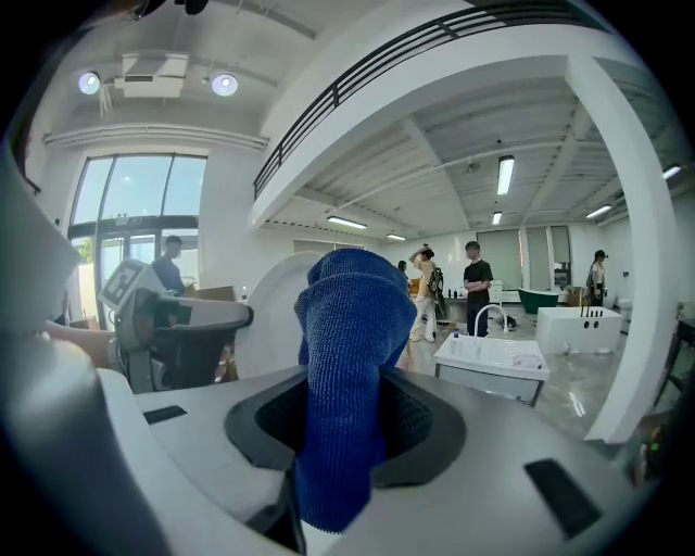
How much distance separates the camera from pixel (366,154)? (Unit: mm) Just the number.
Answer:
1789
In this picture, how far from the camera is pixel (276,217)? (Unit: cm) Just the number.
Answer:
368.2
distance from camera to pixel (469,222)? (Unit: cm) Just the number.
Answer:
419.2
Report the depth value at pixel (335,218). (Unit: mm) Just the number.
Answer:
3255
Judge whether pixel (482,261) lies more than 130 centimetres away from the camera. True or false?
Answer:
True
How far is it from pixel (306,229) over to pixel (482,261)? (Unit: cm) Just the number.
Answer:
437.0
